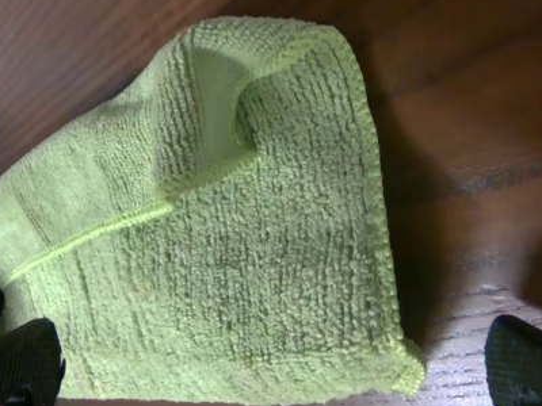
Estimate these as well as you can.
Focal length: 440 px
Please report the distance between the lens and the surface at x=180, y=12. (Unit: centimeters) The depth is 15.3cm.
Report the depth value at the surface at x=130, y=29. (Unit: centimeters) 17.0cm or so.
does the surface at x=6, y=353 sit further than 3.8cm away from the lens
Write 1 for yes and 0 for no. 1
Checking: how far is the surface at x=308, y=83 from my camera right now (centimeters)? It's roughly 11.7cm from the lens.
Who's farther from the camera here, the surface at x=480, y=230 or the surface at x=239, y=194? The surface at x=239, y=194 is the more distant one.
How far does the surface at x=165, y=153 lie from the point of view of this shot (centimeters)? Close to 11.7cm.
